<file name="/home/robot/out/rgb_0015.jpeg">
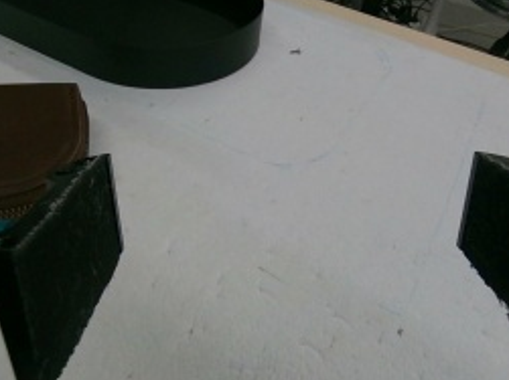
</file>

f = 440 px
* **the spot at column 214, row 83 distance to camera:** 0.302 m
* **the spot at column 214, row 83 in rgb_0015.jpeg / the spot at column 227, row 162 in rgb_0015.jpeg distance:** 0.080 m
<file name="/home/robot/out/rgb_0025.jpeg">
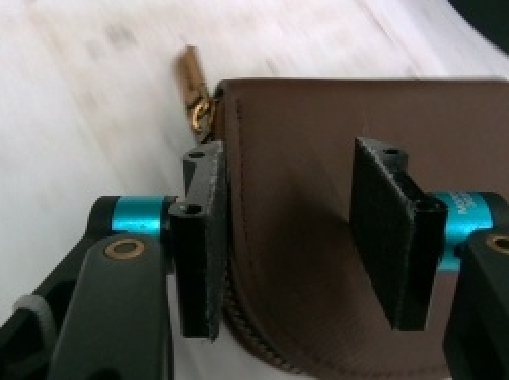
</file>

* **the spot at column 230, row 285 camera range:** 0.096 m
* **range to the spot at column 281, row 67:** 0.156 m
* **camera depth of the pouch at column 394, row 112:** 0.117 m
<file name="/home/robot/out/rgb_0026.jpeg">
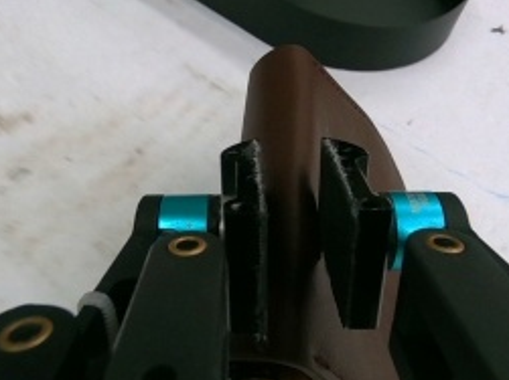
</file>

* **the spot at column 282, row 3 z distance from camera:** 0.225 m
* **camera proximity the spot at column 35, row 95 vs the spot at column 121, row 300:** The spot at column 121, row 300
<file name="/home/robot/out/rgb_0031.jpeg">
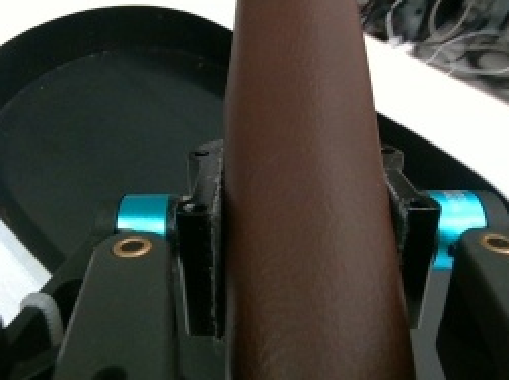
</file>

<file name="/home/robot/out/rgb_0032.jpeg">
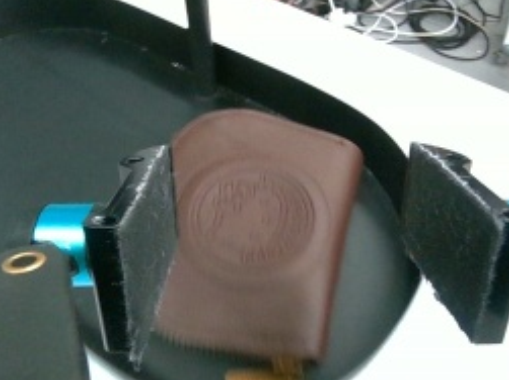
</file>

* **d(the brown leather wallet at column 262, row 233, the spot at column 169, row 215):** 0.063 m
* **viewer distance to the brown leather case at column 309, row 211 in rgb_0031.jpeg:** 0.080 m
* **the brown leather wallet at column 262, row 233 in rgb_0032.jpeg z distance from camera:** 0.168 m
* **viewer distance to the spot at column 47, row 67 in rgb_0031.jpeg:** 0.261 m
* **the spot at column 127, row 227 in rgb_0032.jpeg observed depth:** 0.081 m
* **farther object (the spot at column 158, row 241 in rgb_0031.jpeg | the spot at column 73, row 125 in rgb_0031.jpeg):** The spot at column 73, row 125 in rgb_0031.jpeg
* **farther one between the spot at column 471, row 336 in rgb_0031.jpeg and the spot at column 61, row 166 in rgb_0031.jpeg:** The spot at column 61, row 166 in rgb_0031.jpeg
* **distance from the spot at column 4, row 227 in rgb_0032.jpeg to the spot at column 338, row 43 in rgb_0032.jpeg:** 0.237 m
